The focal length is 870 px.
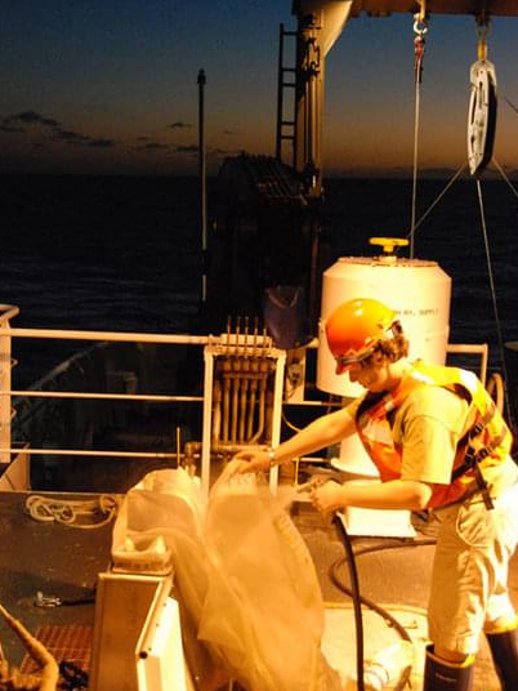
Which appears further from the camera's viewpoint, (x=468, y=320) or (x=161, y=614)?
(x=468, y=320)

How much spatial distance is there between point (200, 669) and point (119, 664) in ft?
1.18

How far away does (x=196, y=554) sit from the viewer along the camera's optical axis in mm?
3391

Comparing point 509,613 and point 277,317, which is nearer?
point 509,613

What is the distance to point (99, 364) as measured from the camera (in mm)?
14437

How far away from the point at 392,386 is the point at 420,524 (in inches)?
121

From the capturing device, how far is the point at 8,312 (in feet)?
21.7

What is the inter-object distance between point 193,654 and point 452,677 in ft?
3.41

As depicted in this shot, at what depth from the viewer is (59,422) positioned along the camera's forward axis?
11824 mm

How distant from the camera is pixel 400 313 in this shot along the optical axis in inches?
214

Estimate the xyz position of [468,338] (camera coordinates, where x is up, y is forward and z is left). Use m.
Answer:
(0.33, 41.43, -9.95)

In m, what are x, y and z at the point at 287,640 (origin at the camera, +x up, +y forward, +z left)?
(-1.19, 3.50, -0.12)

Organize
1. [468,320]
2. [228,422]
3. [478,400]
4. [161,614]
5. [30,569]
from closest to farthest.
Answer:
1. [161,614]
2. [478,400]
3. [30,569]
4. [228,422]
5. [468,320]

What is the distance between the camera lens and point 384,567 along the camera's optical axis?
543 cm

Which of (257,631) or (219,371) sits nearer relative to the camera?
(257,631)

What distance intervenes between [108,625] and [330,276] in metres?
3.05

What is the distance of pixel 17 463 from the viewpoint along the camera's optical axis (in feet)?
23.1

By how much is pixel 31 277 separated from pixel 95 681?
62.7 metres

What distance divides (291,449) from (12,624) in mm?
1686

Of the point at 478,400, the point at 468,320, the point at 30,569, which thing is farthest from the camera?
the point at 468,320

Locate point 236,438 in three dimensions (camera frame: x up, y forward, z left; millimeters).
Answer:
(-675, 6291, 163)

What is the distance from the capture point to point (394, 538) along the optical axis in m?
5.88

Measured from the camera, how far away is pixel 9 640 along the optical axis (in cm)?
436
